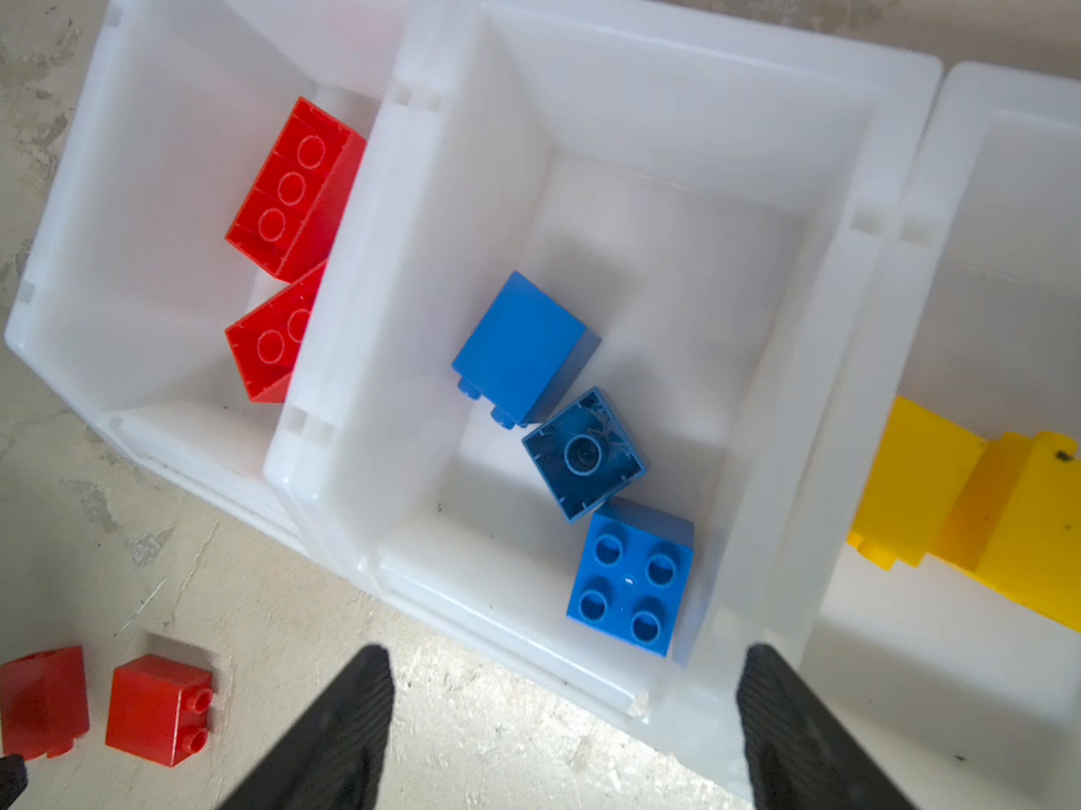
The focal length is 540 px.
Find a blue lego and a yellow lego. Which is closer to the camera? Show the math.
Blue lego: at (587, 459), depth ≈ 18.8 cm
Yellow lego: at (930, 453), depth ≈ 14.9 cm
Comparison: 14.9 < 18.8
Answer: yellow lego
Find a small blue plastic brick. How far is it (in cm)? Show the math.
Location: (524, 354)
Edges: (491, 402), (558, 304)
Apparent size = √((558 − 491)² + (402 − 304)²) = 119 px
Actual size ≈ 3.8 cm
Depth = focal length × actual size ÷ apparent size = 540 × 3.8 ÷ 119 = 17.2 cm
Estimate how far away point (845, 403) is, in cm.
11.6
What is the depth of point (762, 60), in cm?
12.3
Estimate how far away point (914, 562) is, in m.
0.149
